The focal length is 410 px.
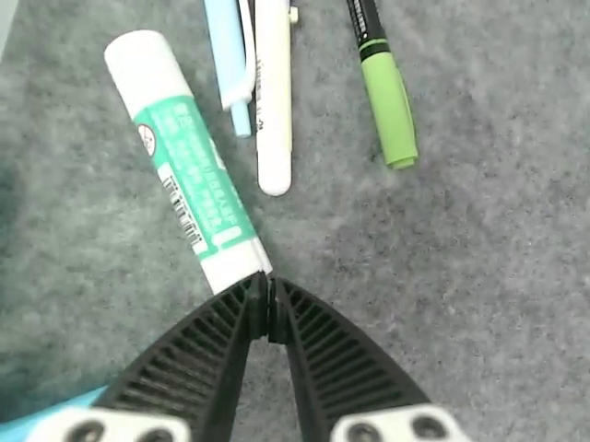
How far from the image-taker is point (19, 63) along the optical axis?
0.435 feet

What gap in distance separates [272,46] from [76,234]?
0.089m

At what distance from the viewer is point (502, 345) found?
0.523 ft

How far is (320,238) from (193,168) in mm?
50

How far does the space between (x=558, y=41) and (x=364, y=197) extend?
11.6cm

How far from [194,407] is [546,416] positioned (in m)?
0.144

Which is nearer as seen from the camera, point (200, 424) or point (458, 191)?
point (200, 424)

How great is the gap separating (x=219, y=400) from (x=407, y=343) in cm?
8.5

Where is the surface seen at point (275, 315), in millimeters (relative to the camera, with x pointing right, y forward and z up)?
(-8, 118, -27)

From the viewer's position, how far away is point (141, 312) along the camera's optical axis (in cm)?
13.3

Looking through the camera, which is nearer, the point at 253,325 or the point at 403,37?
the point at 253,325

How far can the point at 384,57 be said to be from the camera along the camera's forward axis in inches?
5.77

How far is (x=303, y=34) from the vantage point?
0.509ft

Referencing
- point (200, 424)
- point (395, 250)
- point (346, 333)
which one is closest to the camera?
point (200, 424)

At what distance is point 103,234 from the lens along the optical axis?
0.133 metres

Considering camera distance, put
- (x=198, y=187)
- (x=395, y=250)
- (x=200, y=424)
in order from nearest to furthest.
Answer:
(x=200, y=424) < (x=198, y=187) < (x=395, y=250)

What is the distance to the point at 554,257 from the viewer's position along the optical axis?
6.64 inches

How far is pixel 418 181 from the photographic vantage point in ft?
0.522

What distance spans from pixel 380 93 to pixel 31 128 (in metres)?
0.116

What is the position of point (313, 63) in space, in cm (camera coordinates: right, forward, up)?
(0.4, 15.5, 5.9)

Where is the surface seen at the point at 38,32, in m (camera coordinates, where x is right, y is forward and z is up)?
(-0.086, 0.135, 0.061)

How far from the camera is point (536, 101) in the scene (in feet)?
0.574

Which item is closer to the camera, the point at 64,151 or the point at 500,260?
the point at 64,151
